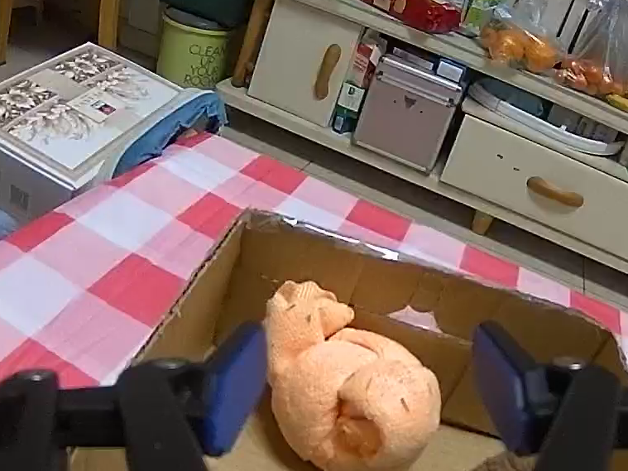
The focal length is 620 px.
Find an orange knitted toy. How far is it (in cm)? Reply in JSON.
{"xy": [356, 404], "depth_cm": 25.8}
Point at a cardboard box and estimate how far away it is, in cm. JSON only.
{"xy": [263, 251], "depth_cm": 30.1}
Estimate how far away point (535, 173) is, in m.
1.343
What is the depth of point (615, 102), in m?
1.290
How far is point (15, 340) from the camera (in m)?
0.284
